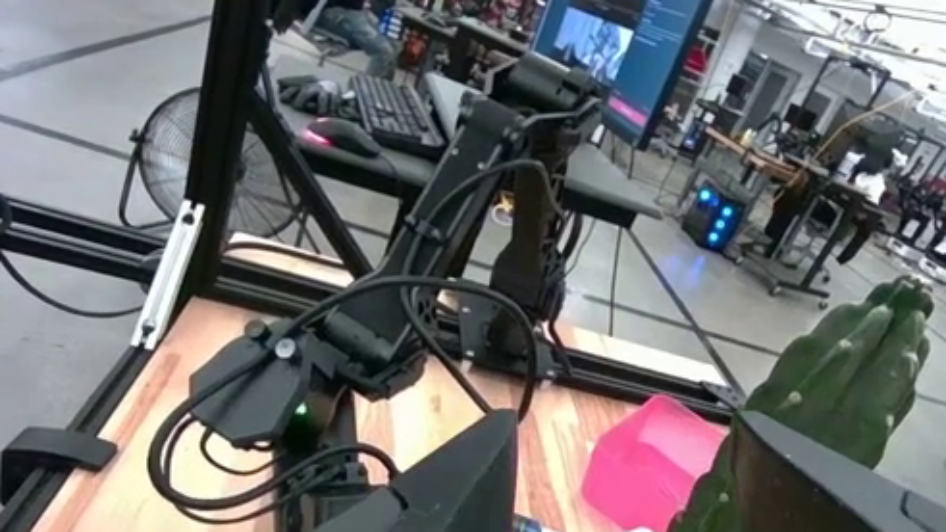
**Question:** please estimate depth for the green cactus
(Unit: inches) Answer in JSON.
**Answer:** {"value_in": 11.5}

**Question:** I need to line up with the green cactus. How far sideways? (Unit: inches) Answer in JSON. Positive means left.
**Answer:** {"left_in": -4.5}

